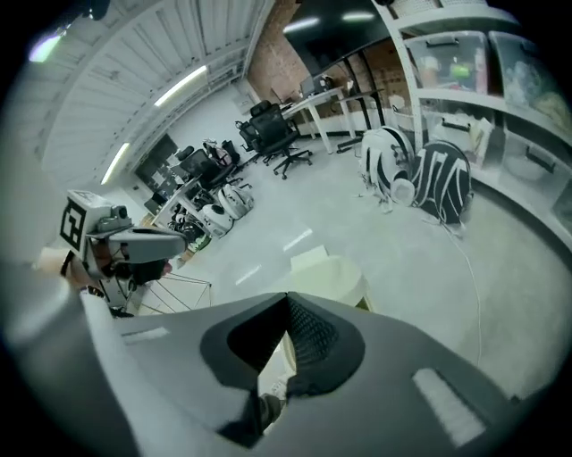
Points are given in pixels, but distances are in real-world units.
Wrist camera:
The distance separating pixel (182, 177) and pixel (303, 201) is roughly 2.59 metres.
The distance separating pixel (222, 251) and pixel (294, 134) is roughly 1.63 metres.
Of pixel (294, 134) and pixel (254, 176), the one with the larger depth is pixel (254, 176).
